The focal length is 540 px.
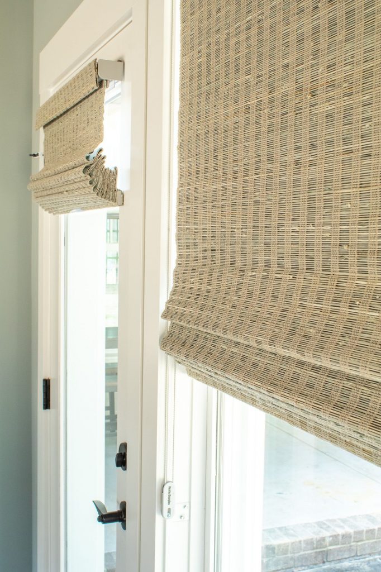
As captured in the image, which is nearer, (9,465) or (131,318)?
(131,318)

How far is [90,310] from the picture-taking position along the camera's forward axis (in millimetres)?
1645

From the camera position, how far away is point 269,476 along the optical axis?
0.87 m

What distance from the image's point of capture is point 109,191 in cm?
118

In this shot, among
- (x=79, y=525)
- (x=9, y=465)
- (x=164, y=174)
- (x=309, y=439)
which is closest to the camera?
(x=309, y=439)

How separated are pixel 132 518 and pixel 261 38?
95 cm

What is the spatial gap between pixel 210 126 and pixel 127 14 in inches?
19.3

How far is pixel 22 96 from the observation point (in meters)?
2.14

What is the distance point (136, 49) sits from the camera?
109cm

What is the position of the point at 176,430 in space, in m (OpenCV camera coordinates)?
(-0.03, 0.28, 1.03)

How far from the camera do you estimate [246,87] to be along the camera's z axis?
0.73 metres

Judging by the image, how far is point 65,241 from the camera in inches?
70.4

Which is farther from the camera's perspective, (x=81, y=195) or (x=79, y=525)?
(x=79, y=525)

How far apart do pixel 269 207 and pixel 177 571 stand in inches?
29.6

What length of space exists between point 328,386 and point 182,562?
2.14ft

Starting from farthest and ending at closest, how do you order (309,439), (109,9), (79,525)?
1. (79,525)
2. (109,9)
3. (309,439)

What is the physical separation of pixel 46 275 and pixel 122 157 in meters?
0.79

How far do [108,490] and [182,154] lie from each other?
1.04 metres

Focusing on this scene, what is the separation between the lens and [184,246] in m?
0.92

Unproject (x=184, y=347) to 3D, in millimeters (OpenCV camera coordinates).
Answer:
(-10, 103, 903)

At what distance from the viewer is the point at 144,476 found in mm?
1084

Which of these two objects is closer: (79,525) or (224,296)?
(224,296)

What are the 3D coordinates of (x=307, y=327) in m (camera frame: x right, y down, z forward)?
(0.13, 0.05, 0.60)
